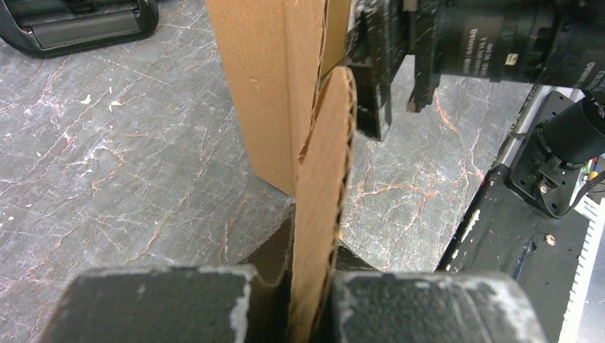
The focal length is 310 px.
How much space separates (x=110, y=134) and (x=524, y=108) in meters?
0.491

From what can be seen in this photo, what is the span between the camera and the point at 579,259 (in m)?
0.318

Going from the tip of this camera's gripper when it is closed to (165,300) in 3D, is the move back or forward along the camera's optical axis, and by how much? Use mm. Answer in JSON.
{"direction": "back", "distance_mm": 117}

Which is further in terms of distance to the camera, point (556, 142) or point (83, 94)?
point (556, 142)

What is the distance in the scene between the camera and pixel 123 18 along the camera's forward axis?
311 millimetres

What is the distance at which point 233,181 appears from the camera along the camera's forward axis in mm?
283

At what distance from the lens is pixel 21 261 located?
22.3 cm

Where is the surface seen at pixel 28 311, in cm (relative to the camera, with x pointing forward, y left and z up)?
(21.1, 19.2, -9.6)

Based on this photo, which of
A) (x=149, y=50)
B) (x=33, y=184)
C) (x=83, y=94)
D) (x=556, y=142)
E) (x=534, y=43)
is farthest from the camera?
(x=556, y=142)

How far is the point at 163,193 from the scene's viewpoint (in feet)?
0.870

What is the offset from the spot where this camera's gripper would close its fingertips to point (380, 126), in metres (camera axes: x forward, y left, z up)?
(0.062, -0.052, 0.050)

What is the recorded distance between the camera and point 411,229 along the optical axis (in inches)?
11.70

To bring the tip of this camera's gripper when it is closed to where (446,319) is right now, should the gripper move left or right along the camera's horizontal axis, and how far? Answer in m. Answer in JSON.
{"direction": "right", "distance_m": 0.016}

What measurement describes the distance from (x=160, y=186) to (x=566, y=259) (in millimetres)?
404

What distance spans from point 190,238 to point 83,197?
0.094 meters

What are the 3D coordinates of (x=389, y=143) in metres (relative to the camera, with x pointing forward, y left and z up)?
(0.338, -0.089, 0.031)

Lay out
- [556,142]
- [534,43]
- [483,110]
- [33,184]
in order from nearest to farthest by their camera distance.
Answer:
[534,43]
[33,184]
[556,142]
[483,110]

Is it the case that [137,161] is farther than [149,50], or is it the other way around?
[149,50]

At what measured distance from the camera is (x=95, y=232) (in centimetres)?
24.1

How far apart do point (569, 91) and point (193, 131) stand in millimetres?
515

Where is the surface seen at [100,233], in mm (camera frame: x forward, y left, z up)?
(241, 163, -48)

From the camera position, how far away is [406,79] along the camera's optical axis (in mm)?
387

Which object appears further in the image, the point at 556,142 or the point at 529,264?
the point at 556,142

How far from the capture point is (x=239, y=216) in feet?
0.884

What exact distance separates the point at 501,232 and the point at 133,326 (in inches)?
14.23

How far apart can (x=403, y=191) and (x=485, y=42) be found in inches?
6.71

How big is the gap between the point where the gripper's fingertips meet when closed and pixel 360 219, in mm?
153
